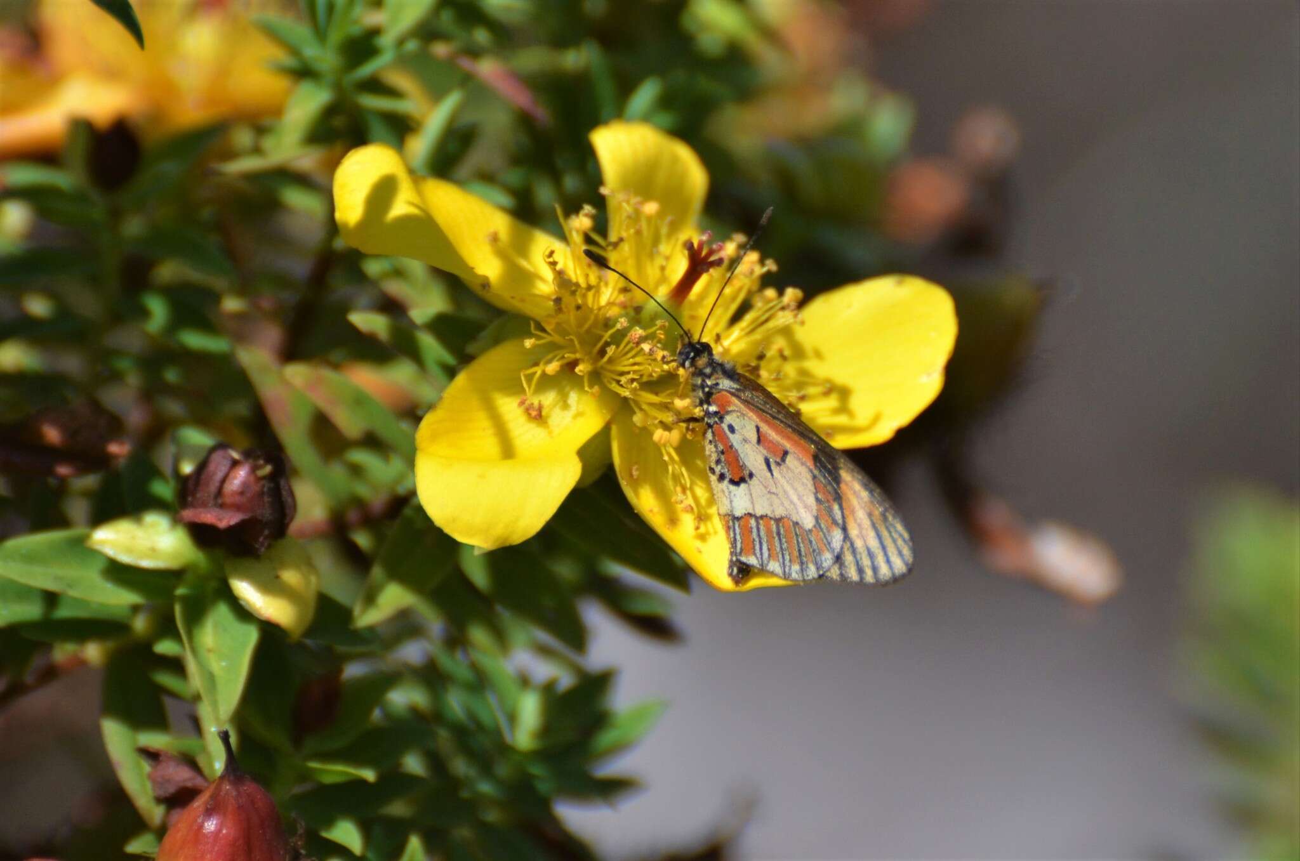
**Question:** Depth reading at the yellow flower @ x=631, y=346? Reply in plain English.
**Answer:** That's 17.6 centimeters.

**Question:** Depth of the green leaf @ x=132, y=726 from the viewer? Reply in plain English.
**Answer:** 15.5 centimeters.

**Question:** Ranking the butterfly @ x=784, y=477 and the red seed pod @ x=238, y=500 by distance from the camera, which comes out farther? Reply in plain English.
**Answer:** That would be the butterfly.

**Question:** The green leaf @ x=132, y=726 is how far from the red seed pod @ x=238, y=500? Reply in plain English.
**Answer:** They're about 2.3 centimeters apart.

